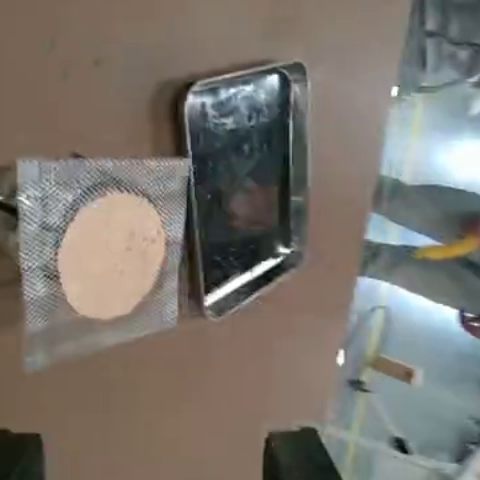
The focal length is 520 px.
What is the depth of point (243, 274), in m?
0.641
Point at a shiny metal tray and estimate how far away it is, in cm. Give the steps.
Location: (244, 118)
Edge pixels: (244, 70), (255, 295)
Span in pixels = √((255 − 244)² + (295 − 70)²) = 225 px
Real span ≈ 26.6 cm
Distance from the camera = focal length × real span ÷ span in pixels = 520 × 26.6 ÷ 225 = 61.5 cm
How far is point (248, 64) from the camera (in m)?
0.550
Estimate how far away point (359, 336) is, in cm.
295.7
